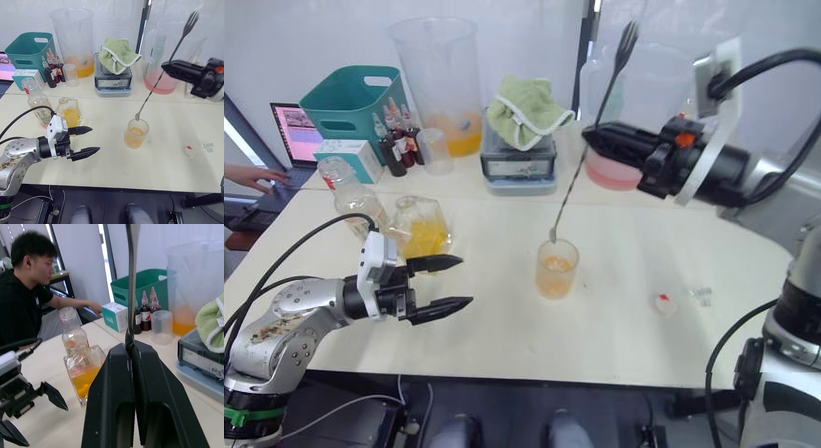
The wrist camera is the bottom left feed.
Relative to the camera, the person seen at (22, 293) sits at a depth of 98.2 cm.
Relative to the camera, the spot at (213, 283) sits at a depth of 48.9 cm.
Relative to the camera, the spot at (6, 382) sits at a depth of 28.5 cm.
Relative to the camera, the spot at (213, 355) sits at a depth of 37.3 cm.
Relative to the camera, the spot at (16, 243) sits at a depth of 90.5 cm.
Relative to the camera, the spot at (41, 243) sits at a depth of 91.6 cm.
